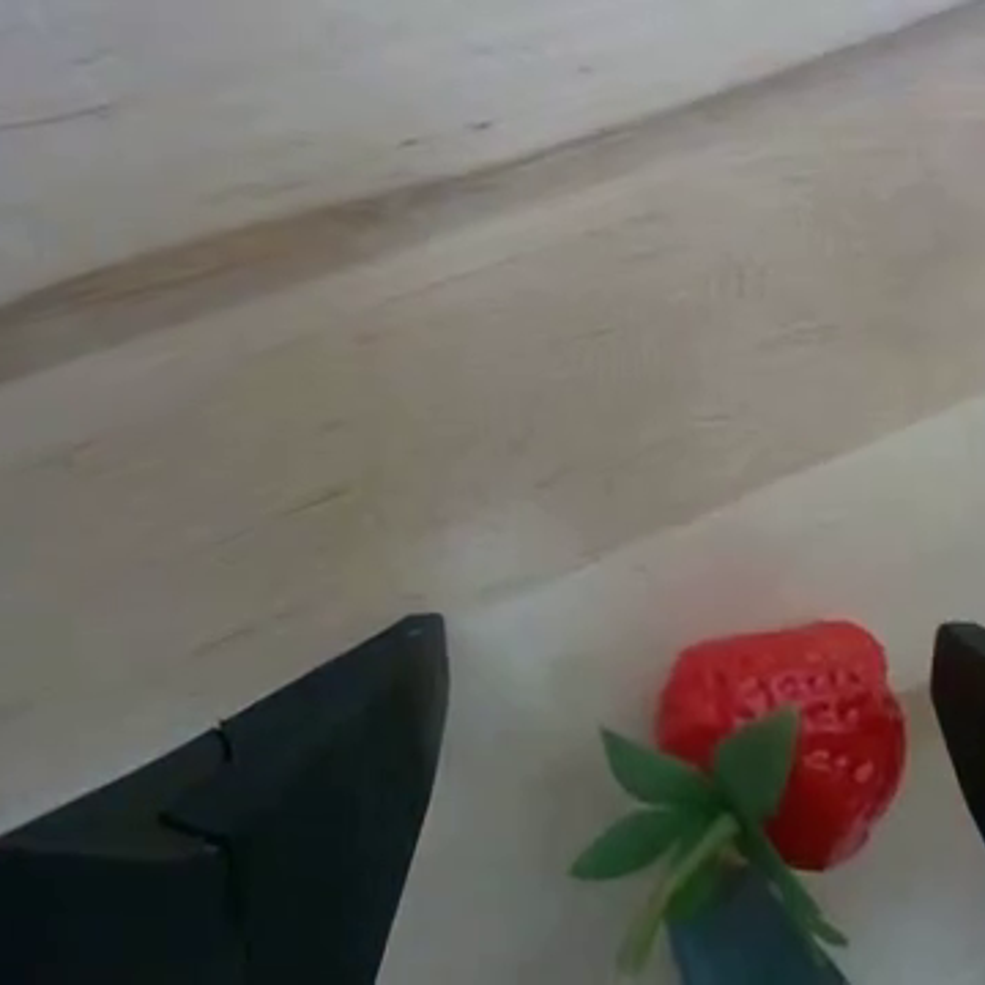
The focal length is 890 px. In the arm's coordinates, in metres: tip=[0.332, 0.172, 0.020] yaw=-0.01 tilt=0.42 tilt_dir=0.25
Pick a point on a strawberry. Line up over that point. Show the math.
Strawberry: at (783, 737)
Spot straight below the gripper: (694, 655)
Error right in the picture ~ 0.004 m
Error up in the picture ~ -0.006 m
Picture right, in the arm's axes = (cos(yaw), sin(yaw)) = (cos(-0.01), sin(-0.01)) = (1.000, -0.010)
Picture up, in the arm's axes = (-sin(yaw), cos(yaw)) = (0.010, 1.000)
Move = error right * picture right + error up * picture up = 0.004 * (1.000, -0.010) + (-0.006) * (0.010, 1.000) = (0.004, -0.006) m
Goal = tip + move = (0.332, 0.172) + (0.004, -0.006) = (0.336, 0.166) m
Distance to move = sqrt(0.004**2 + (-0.006)**2) = 0.007 m
Lined up to begin with (within 0.02 m)? 0.007 < 0.02, so yes
